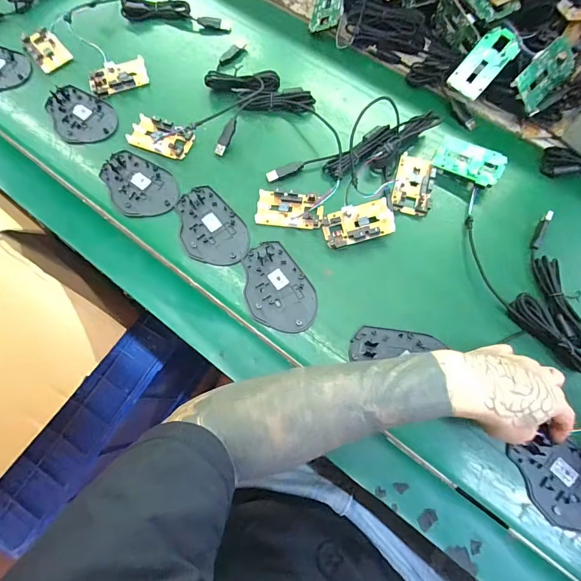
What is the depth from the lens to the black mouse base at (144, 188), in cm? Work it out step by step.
Opposite edges: (102, 181), (176, 181)
Real size across the view: about 9.3 cm
Apparent size = 176 - 102 = 74 px
Focal length: about 360 px
Distance from the camera = focal length * real size / apparent size = 360 * 9.3 / 74 = 45.2 cm
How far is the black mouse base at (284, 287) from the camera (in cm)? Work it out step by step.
Opposite edges: (280, 243), (280, 332)
Real size across the view: about 10.0 cm
Apparent size = 332 - 243 = 89 px
Distance from the camera = focal length * real size / apparent size = 360 * 10.0 / 89 = 40.4 cm
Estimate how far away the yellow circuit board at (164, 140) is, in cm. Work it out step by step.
Opposite edges: (132, 127), (192, 147)
Real size across the view: about 8.3 cm
Apparent size = sqrt((192 - 132)^2 + (147 - 127)^2) = 63 px
Distance from the camera = focal length * real size / apparent size = 360 * 8.3 / 63 = 47.4 cm
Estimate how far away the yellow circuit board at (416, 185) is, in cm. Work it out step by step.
Opposite edges: (421, 157), (407, 215)
Real size across the view: about 7.2 cm
Apparent size = sqrt((421 - 407)^2 + (215 - 157)^2) = 60 px
Distance from the camera = focal length * real size / apparent size = 360 * 7.2 / 60 = 43.2 cm
